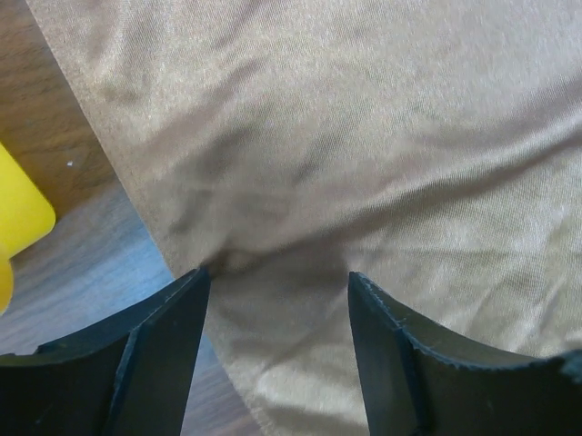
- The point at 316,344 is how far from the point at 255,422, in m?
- 0.055 m
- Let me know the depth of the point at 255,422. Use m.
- 0.179 m
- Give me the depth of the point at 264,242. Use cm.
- 15.1 cm
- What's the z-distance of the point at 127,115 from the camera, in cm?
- 13.3 cm
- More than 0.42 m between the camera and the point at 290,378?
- no
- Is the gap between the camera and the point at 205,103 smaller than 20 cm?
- yes
